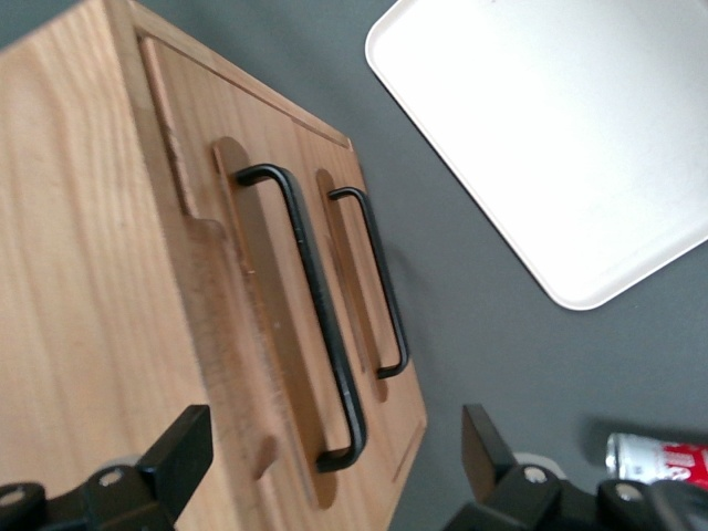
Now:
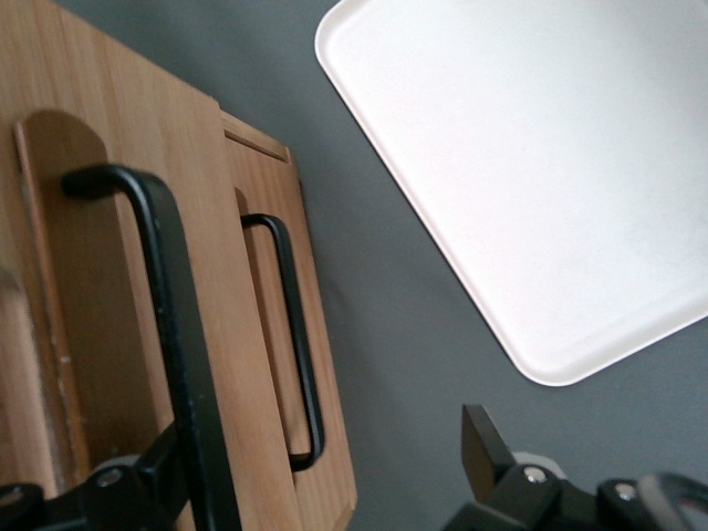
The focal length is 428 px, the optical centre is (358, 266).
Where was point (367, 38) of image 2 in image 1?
[408, 41]
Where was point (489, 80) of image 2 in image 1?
[511, 66]
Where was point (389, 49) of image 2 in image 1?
[427, 48]
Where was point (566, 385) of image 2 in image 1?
[592, 308]
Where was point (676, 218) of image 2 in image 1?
[674, 164]
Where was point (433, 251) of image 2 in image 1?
[474, 210]
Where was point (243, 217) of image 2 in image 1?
[332, 190]
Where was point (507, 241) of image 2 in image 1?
[535, 196]
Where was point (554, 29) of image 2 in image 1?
[563, 19]
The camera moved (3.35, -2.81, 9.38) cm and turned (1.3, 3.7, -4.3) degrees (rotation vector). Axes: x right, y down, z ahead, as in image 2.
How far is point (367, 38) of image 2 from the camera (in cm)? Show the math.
Same point in image 1: (408, 41)
Lens distortion: small
With the camera's turn undone = (408, 41) rotated by (-1.3, -3.7, 4.3) degrees = (396, 58)
Disparity in x = 396 - 367 = 29 px
Pixels from centre = 396 - 358 = 38 px
Depth = (focal length * move right - pixels from centre * move ahead) / disparity = (428 * 3.35 - 38 * 9.38) / 29 = (1433.8 - 356.44) / 29 = 1077.36 / 29 = 37.2 cm
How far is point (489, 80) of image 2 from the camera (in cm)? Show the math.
Same point in image 1: (511, 66)
Lens distortion: small
With the camera's turn undone = (511, 66) rotated by (-1.3, -3.7, 4.3) degrees = (493, 92)
Disparity in y = 92 - 80 = 12 px
Pixels from centre = 92 - 266 = -174 px
Depth = (focal length * move down - pixels from centre * move ahead) / disparity = (428 * (-2.81) - (-174) * 9.38) / 12 = (-1202.68 - (-1632.12)) / 12 = 429.44 / 12 = 35.8 cm
